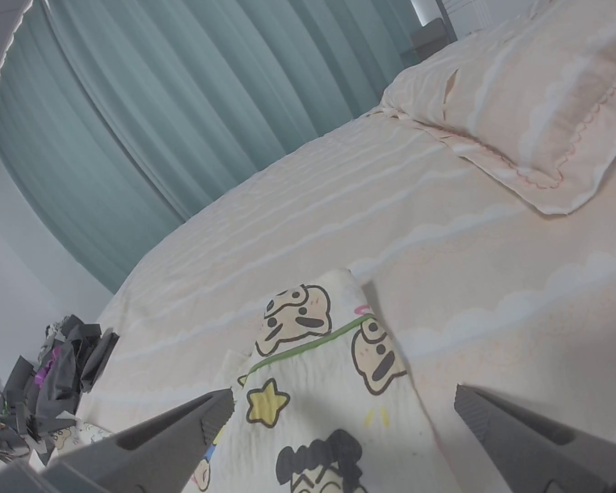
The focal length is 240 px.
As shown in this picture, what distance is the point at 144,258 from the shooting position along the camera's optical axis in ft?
4.38

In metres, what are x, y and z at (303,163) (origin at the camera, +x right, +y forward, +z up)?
(-0.013, 0.614, 0.217)

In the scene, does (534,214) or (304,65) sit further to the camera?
(304,65)

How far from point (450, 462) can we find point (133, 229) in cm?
217.8

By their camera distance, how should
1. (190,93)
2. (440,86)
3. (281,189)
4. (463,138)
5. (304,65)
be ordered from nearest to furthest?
1. (463,138)
2. (440,86)
3. (281,189)
4. (304,65)
5. (190,93)

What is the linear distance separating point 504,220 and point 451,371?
0.11 metres

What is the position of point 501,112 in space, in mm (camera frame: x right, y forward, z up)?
(172, 159, 131)

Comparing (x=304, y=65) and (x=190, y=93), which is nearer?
(x=304, y=65)

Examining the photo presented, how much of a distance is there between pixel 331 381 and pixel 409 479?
0.06 metres

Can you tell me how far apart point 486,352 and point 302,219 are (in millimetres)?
258

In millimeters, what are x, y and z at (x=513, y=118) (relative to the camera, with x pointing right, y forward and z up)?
(173, 148, 120)

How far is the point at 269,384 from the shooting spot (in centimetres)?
10.9

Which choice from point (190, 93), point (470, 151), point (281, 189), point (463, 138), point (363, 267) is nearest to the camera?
point (363, 267)

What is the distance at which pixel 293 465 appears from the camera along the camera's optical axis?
80 mm

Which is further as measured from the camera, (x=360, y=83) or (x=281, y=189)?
(x=360, y=83)

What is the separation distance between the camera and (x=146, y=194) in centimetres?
148.7

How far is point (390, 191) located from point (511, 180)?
11.8 centimetres

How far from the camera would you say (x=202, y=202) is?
1501 millimetres

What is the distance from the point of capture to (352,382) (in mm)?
100

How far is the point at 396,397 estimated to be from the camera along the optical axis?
88mm

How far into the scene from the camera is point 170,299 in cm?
38.6

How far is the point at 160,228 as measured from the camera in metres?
1.64

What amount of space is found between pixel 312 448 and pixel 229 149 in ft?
4.75
